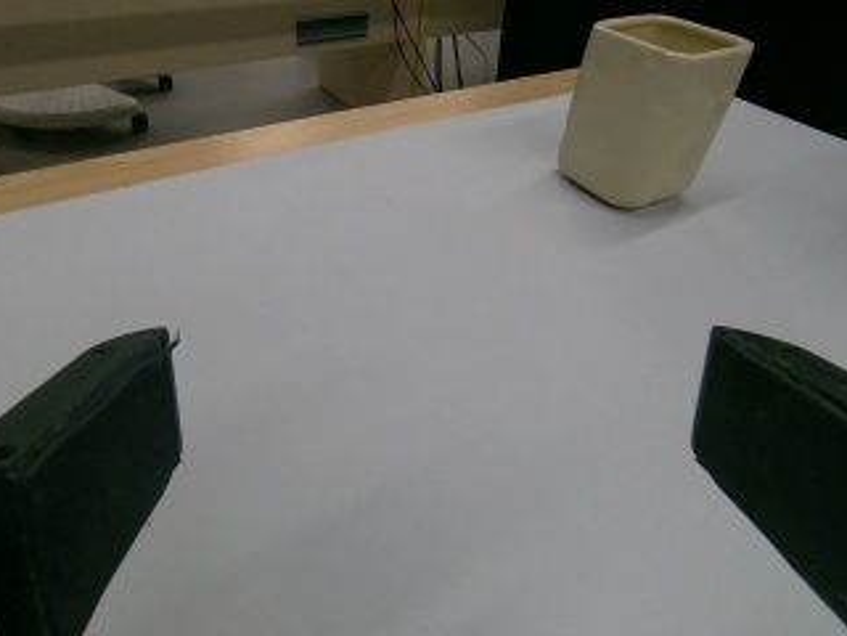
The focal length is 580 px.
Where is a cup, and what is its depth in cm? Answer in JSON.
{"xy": [663, 70], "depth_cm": 33.9}
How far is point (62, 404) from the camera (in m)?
0.068
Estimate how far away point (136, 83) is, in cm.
204.7
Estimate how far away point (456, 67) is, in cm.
185.5
